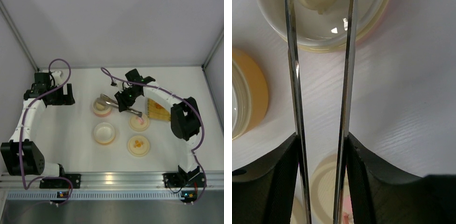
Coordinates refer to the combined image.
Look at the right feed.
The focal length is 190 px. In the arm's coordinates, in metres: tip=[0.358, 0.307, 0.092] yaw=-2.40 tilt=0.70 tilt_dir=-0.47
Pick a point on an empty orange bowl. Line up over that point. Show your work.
Empty orange bowl: pixel (254, 88)
Spot straight below the gripper: (340, 113)
Offset right in the picture ≈ -0.093 m
Offset up in the picture ≈ 0.028 m
Picture right, in the arm's axes = (cos(yaw), sin(yaw)) = (cos(-2.40), sin(-2.40)) = (-0.737, -0.675)
Picture up, in the arm's axes = (-sin(yaw), cos(yaw)) = (0.675, -0.737)
Move = offset right · picture right + offset up · picture up = -0.093 · (-0.737, -0.675) + 0.028 · (0.675, -0.737) = (0.087, 0.042) m
New position = tip + move = (0.358, 0.307) + (0.087, 0.042) = (0.445, 0.349) m
Distance to move = √(0.087² + 0.042²) = 0.097 m
Lined up to begin with (within 0.02 m)? 0.097 ≥ 0.02, so no
